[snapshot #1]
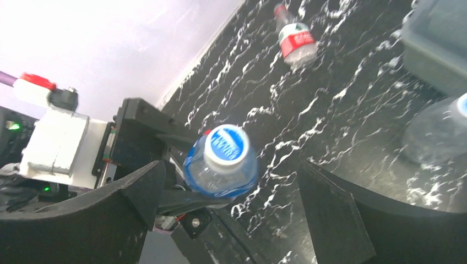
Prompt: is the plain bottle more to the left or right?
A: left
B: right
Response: B

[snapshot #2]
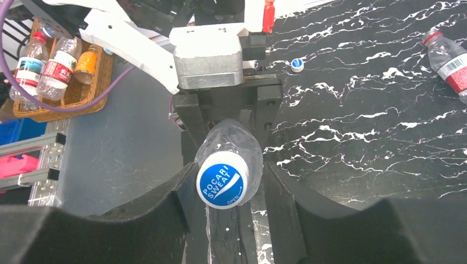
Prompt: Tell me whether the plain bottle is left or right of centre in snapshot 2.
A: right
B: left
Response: B

